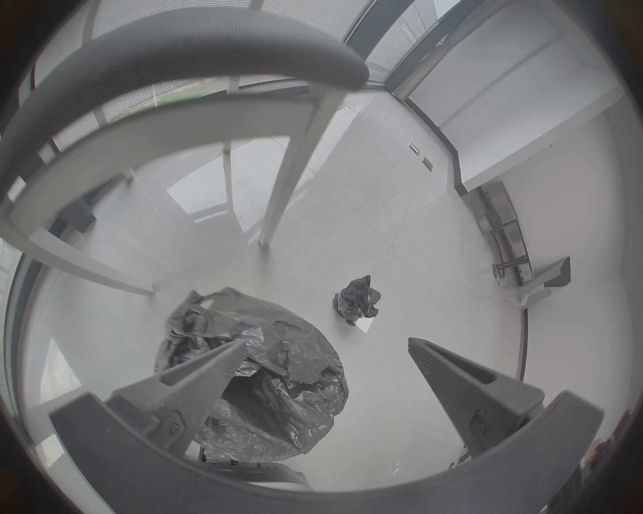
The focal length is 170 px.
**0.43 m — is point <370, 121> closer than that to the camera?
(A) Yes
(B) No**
B

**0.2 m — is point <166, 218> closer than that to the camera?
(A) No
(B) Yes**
A

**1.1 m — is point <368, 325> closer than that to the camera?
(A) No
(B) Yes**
B

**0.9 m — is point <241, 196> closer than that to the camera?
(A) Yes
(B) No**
A

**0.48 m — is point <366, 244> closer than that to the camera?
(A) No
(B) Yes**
A

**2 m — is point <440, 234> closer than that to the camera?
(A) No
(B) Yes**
B

